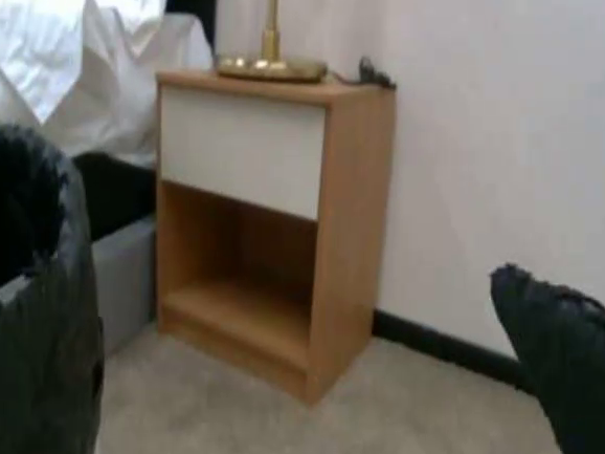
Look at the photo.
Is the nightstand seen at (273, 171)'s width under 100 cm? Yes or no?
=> Yes.
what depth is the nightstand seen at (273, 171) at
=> 36.2 in.
